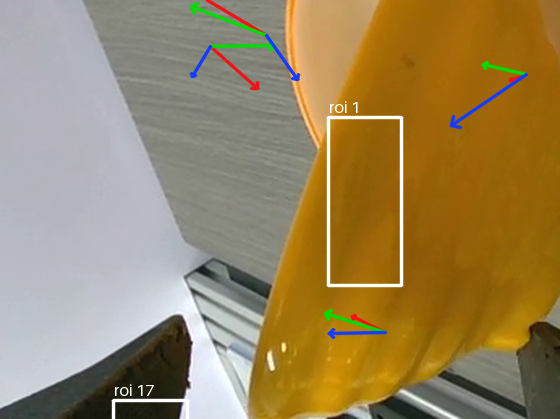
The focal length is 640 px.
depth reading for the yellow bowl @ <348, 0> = 16.6 cm
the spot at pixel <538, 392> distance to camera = 12.5 cm
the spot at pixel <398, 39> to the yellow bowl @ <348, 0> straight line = 6.1 cm
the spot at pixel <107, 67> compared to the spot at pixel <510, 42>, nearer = the spot at pixel <510, 42>
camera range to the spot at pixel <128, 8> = 38.2 cm
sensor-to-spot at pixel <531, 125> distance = 11.9 cm
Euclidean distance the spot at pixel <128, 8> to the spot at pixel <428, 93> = 30.6 cm
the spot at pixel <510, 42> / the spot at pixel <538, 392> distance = 7.1 cm
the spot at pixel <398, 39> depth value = 11.0 cm
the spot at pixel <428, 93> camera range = 11.1 cm
